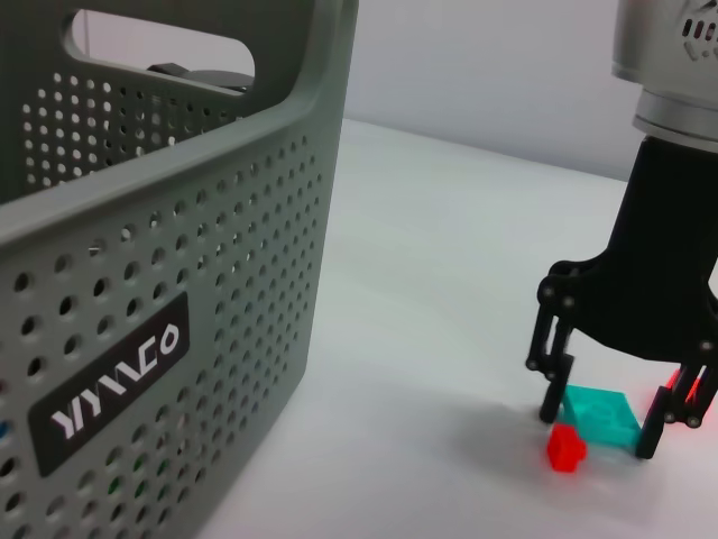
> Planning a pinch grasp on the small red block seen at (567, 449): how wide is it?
1.7 centimeters
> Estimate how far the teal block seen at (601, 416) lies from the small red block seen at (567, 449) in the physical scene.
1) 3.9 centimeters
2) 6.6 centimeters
1
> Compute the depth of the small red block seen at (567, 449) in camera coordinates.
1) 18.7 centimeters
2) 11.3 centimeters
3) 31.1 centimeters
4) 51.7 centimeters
3
